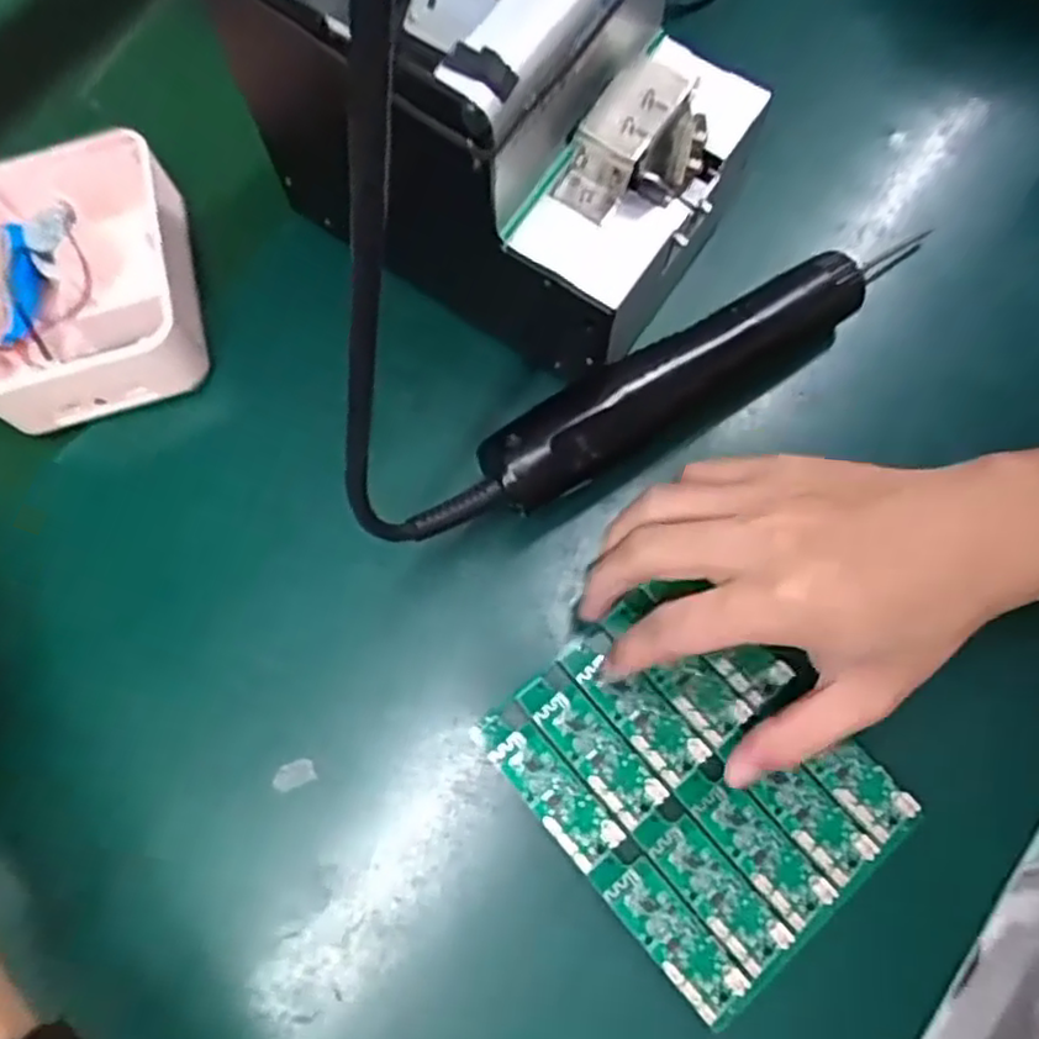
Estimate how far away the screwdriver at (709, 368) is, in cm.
34.4
